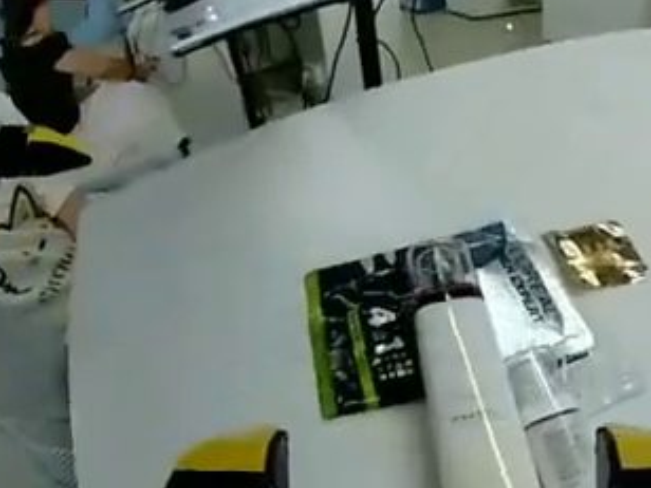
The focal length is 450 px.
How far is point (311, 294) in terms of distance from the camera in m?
0.305

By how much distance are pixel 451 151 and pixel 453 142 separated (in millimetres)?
18

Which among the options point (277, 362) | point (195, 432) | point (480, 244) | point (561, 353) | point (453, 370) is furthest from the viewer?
point (480, 244)

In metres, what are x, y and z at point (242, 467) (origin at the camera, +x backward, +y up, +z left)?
(-0.090, -0.049, 0.021)

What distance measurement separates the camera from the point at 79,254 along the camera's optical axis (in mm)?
418

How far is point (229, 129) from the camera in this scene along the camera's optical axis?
5.780 ft

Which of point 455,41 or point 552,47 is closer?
point 552,47

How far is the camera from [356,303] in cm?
28.8

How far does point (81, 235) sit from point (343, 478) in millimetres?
388

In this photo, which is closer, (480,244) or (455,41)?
(480,244)

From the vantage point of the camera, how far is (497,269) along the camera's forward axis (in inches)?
10.91

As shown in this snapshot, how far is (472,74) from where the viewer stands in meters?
0.542

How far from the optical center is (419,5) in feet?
11.603

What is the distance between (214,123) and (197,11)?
3.820ft

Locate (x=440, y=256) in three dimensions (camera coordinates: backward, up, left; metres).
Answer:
(-0.254, -0.007, -0.067)

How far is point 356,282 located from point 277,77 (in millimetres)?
2283

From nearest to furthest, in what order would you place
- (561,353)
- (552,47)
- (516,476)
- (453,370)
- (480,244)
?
1. (516,476)
2. (453,370)
3. (561,353)
4. (480,244)
5. (552,47)

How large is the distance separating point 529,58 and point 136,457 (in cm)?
66.9

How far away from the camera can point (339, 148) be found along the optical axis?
451 mm

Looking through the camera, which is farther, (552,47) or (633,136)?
(552,47)

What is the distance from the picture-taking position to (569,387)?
0.673 ft

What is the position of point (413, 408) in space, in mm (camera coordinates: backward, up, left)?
(-225, -89, -44)

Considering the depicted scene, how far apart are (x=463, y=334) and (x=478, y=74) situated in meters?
0.454
